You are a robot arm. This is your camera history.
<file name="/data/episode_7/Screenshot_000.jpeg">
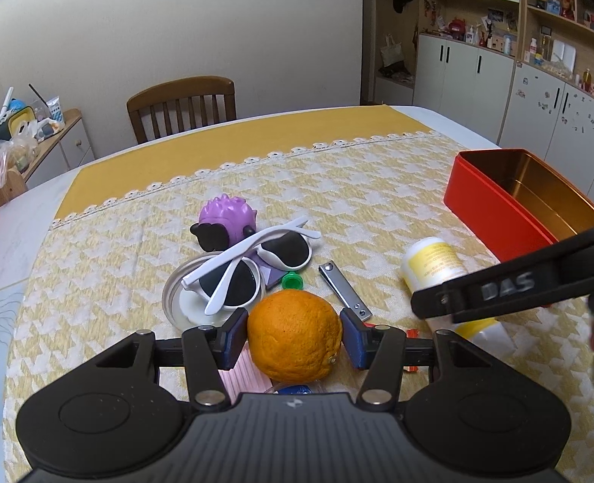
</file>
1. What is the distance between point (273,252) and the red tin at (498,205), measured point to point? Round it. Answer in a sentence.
I get 9 inches.
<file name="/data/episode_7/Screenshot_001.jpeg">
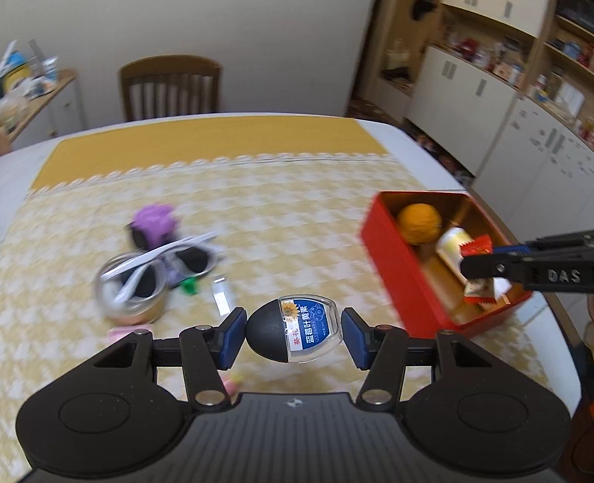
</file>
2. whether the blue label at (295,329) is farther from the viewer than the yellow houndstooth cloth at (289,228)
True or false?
False.
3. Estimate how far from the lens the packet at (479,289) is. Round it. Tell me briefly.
Looks like 6 inches.
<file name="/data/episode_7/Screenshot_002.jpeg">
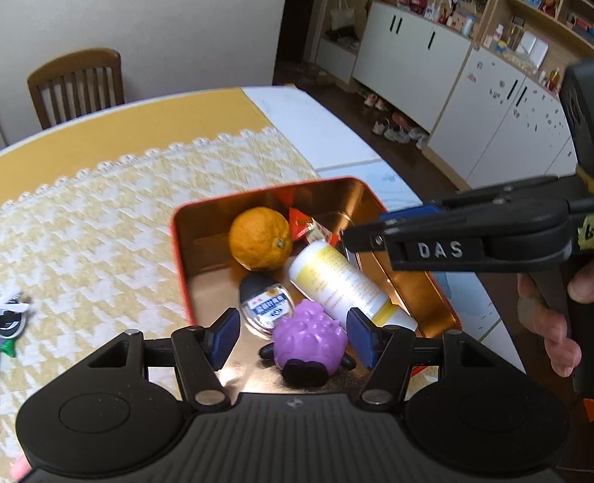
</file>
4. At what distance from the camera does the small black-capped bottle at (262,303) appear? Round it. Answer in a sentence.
That's 9 inches.
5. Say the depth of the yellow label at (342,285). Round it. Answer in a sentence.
That's 8 inches.
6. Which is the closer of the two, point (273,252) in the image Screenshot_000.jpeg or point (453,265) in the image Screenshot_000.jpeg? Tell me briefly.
Point (453,265) in the image Screenshot_000.jpeg, it seems.
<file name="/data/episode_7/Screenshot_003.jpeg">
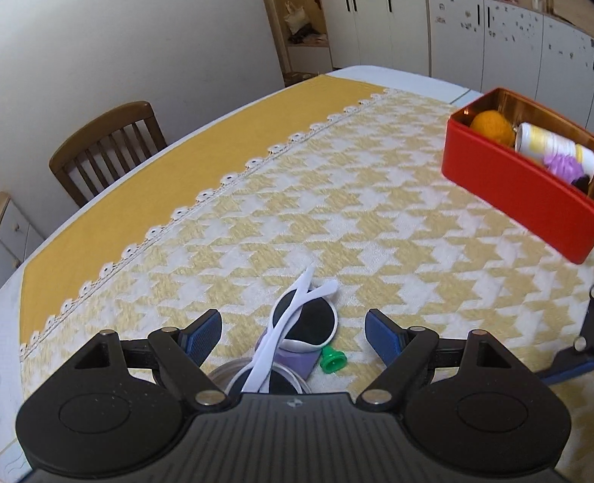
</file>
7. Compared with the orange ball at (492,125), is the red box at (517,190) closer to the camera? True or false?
True.
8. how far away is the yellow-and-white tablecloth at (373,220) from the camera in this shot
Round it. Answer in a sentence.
The yellow-and-white tablecloth at (373,220) sits about 9 inches away.
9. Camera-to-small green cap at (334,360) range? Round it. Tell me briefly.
Approximately 6 inches.
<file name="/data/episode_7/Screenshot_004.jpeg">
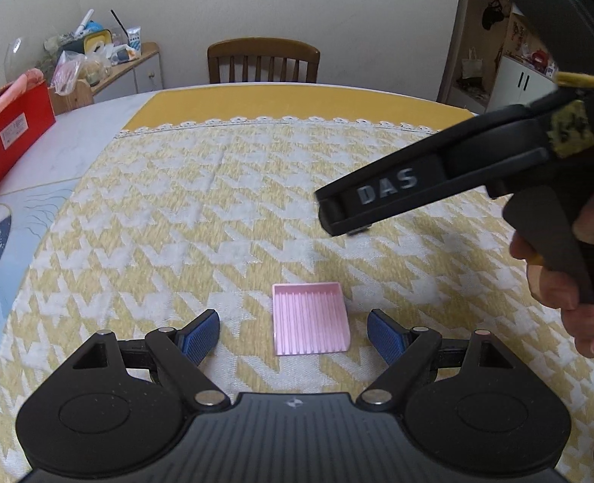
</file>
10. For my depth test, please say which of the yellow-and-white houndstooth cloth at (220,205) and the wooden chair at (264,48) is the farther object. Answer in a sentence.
That would be the wooden chair.
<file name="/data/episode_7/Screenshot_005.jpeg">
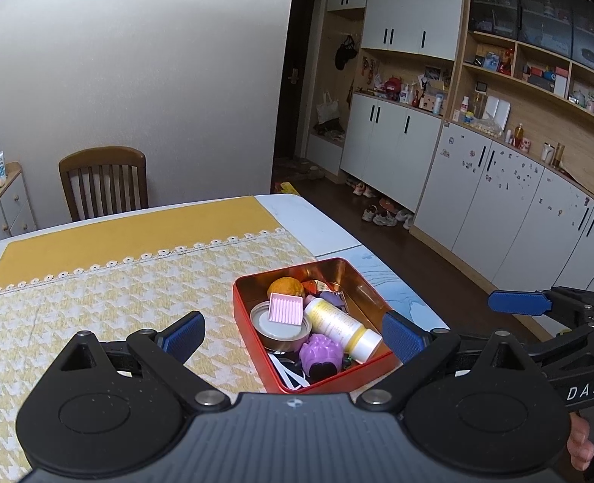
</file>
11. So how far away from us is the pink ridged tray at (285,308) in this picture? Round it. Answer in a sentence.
I'd estimate 14 inches.
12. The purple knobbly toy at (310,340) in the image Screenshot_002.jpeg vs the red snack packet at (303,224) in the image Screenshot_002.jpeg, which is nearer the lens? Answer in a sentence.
That would be the purple knobbly toy.
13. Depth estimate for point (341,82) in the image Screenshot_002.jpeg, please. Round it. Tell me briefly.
Estimated at 96 inches.
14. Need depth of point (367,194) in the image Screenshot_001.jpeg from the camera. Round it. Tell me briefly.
About 17 inches.
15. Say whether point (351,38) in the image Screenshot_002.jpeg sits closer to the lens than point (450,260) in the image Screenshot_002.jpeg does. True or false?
False.
